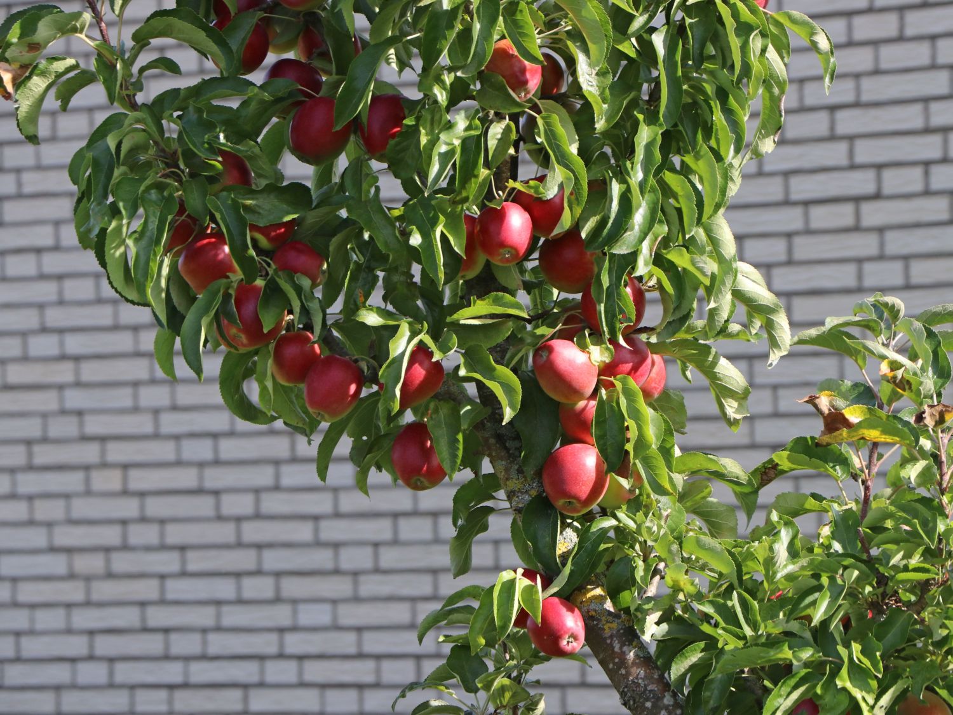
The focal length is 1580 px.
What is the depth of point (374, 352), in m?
1.543
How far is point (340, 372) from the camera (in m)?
1.467
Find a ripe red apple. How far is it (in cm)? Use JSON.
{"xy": [575, 478], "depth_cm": 146.4}
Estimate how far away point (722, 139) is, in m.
1.434
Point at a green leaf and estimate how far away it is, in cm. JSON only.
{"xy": [187, 34], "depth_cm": 145.3}
